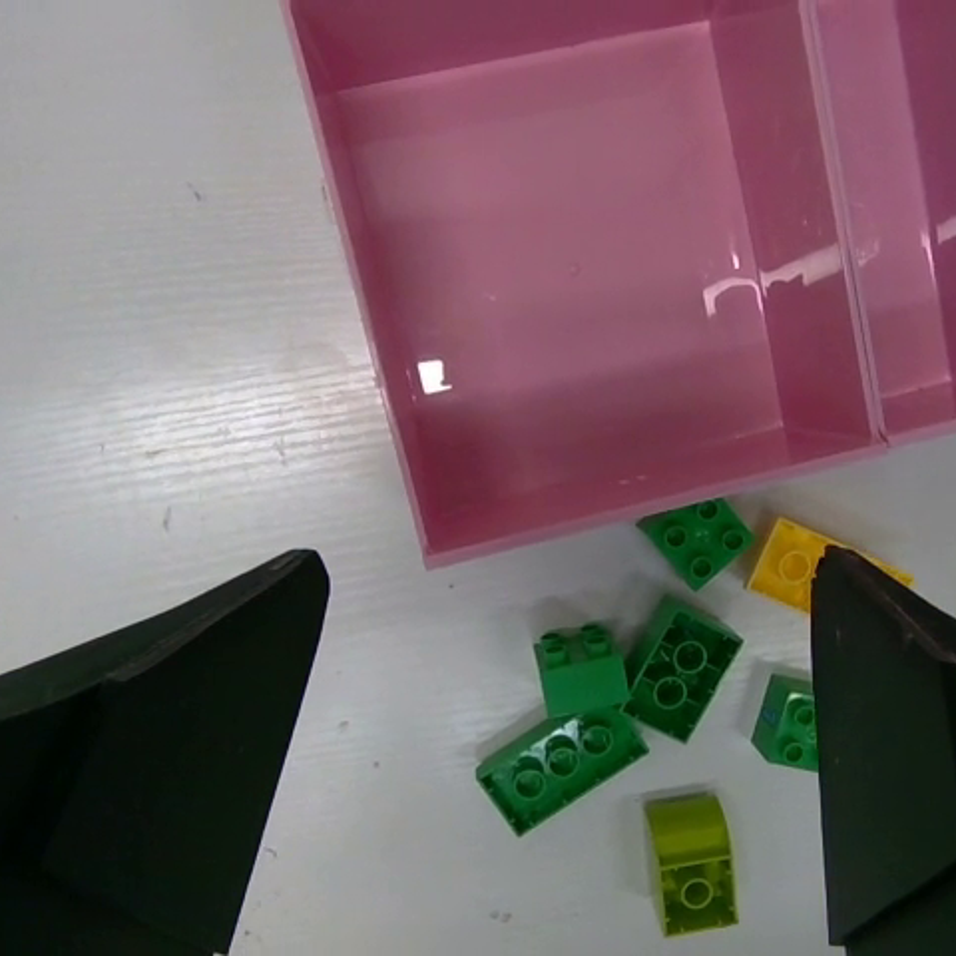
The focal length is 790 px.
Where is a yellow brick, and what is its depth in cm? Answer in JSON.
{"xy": [783, 576], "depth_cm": 30.2}
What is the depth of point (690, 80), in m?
0.295
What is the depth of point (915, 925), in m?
0.093
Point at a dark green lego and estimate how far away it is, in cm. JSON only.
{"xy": [704, 536], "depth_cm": 30.0}
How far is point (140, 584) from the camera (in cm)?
29.5
